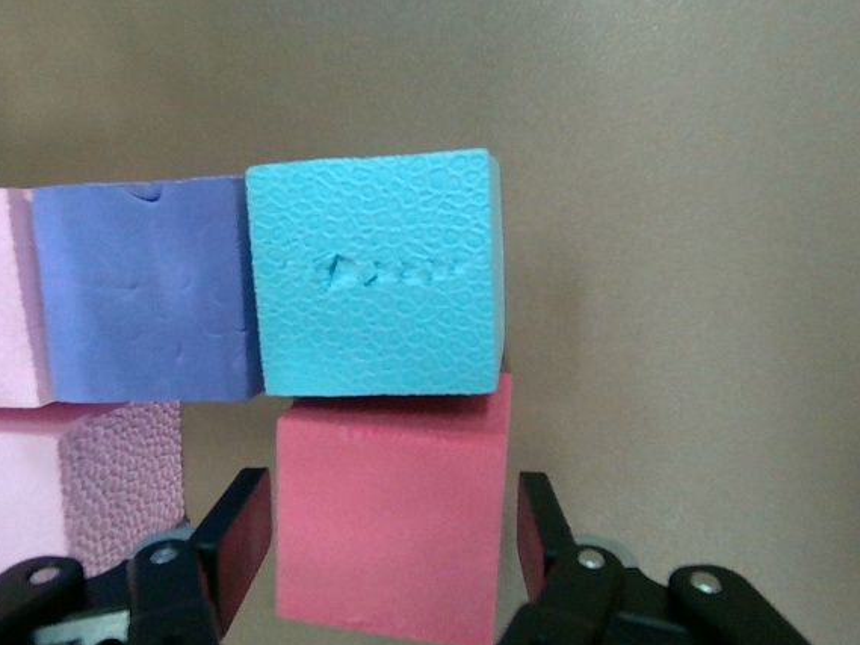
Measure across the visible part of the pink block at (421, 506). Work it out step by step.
Actual size ~ 5.6 cm
Endpoints: (276, 497), (501, 512)
Size in the image = sqrt((501 - 276)**2 + (512 - 497)**2) = 225 px
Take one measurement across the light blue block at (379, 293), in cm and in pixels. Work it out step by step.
Actual size ~ 5.6 cm
Endpoints: (371, 159), (386, 393)
Size in the image = sqrt((386 - 371)**2 + (393 - 159)**2) = 234 px
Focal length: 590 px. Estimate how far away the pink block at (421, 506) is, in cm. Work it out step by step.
Distance = focal length * actual size / size in the image = 590 * 5.6 / 225 = 14.7 cm
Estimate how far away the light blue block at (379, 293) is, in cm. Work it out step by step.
Distance = focal length * actual size / size in the image = 590 * 5.6 / 234 = 14.1 cm
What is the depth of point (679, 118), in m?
0.180
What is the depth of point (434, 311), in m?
0.139
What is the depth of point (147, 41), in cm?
20.1
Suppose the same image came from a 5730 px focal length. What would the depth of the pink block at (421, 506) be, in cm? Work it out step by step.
Distance = focal length * actual size / size in the image = 5730 * 5.6 / 225 = 142.6 cm
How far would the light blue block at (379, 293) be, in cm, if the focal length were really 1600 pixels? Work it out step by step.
Distance = focal length * actual size / size in the image = 1600 * 5.6 / 234 = 38.3 cm
